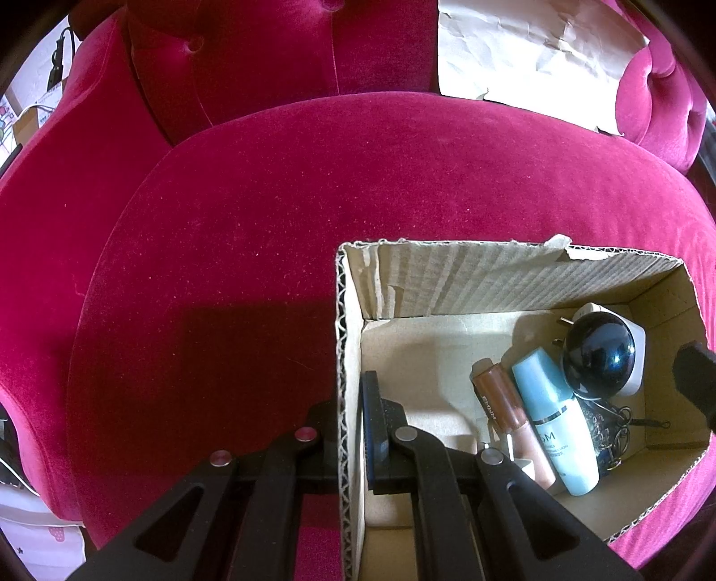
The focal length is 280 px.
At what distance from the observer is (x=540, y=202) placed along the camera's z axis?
16.7 centimetres

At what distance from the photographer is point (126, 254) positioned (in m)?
0.195

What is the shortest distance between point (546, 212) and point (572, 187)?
6.2 cm

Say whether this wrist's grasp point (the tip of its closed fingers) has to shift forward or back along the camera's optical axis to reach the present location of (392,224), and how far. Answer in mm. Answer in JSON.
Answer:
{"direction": "forward", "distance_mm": 39}

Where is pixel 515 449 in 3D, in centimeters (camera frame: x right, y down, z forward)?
(7.6, 6.6, 10.1)

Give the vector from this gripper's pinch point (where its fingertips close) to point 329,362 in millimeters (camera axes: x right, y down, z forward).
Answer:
(-12, -7, 10)

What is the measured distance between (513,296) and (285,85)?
351 millimetres

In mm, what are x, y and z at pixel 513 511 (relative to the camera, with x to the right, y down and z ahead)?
(39, 49, 44)

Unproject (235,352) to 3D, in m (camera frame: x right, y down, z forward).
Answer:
(-0.067, 0.025, 0.146)

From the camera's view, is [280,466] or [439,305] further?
[439,305]

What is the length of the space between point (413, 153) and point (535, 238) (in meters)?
0.116

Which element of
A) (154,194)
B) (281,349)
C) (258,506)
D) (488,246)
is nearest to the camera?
(258,506)

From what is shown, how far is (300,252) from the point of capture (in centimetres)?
16.7

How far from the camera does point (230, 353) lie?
0.146m

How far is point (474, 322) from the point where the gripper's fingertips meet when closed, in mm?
69

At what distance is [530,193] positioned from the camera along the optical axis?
17.0 cm

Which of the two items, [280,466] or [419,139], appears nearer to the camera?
[280,466]

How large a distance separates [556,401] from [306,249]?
0.538ft

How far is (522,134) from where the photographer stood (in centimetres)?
19.9

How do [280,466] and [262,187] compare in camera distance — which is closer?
[280,466]

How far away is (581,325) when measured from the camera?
0.085 metres

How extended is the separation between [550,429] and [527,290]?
69 mm

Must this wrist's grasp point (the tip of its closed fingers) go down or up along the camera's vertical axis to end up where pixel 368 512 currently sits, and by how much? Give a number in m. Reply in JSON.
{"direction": "down", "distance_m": 0.064}

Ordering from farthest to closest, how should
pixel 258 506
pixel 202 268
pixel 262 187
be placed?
pixel 262 187
pixel 202 268
pixel 258 506

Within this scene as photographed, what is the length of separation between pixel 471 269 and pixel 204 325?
0.152 metres

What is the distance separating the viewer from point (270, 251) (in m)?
0.171

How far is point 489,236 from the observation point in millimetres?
159
